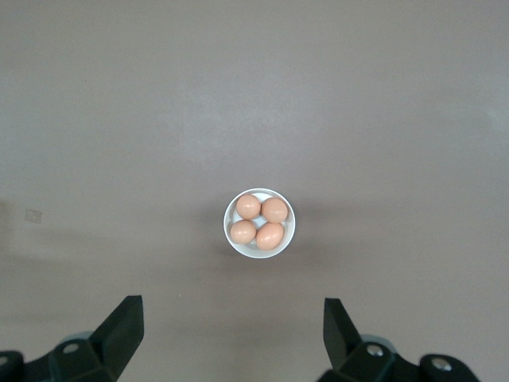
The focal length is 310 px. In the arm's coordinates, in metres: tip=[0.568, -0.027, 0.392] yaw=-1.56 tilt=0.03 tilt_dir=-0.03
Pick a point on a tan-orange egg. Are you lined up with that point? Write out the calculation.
Tan-orange egg: at (248, 204)
Going straight down, the gripper lands at: (247, 210)
Error right in the picture ~ 0.001 m
Error up in the picture ~ 0.010 m
Picture right, in the arm's axes = (cos(yaw), sin(yaw)) = (cos(-1.56), sin(-1.56)) = (0.011, -1.000)
Picture up, in the arm's axes = (-sin(yaw), cos(yaw)) = (1.000, 0.011)
Move = error right * picture right + error up * picture up = 0.001 * (0.011, -1.000) + 0.010 * (1.000, 0.011) = (0.010, -0.001) m
Target = tip + move = (0.568, -0.027) + (0.010, -0.001) = (0.578, -0.028) m
Distance to move = sqrt(0.010**2 + (-0.001)**2) = 0.010 m
Lined up (within 0.02 m)? 0.010 < 0.02, so yes
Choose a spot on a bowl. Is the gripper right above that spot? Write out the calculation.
Bowl: at (248, 250)
Going straight down, the gripper lands at: (247, 210)
Error right in the picture ~ 0.000 m
Error up in the picture ~ -0.070 m
Picture right, in the arm's axes = (cos(yaw), sin(yaw)) = (cos(-1.56), sin(-1.56)) = (0.011, -1.000)
Picture up, in the arm's axes = (-sin(yaw), cos(yaw)) = (1.000, 0.011)
Move = error right * picture right + error up * picture up = 0.000 * (0.011, -1.000) + (-0.070) * (1.000, 0.011) = (-0.070, -0.001) m
Target = tip + move = (0.568, -0.027) + (-0.070, -0.001) = (0.498, -0.028) m
Distance to move = sqrt((-0.070)**2 + (-0.001)**2) = 0.070 m
Lined up (within 0.02 m)? 0.070 >= 0.02, so no
